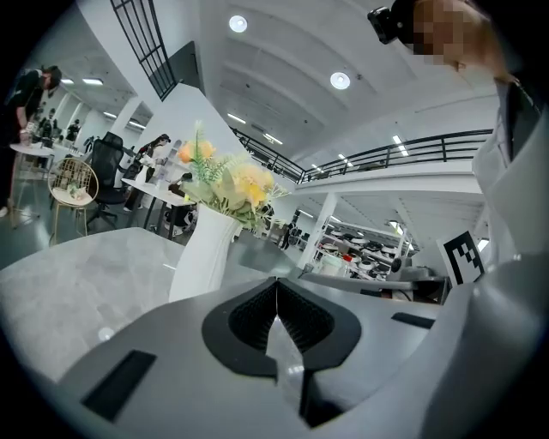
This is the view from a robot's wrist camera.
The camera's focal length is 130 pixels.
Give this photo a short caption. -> Gripper view of flowers in a busy open workspace
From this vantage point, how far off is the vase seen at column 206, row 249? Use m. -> 0.19 meters
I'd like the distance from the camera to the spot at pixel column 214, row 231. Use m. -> 0.19 meters
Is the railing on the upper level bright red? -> No, the railing is black.
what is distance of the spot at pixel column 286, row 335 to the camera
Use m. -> 0.26 meters
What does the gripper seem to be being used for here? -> Handling or approaching a vase of flowers
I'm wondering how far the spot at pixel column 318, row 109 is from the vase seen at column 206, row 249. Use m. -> 6.67 meters
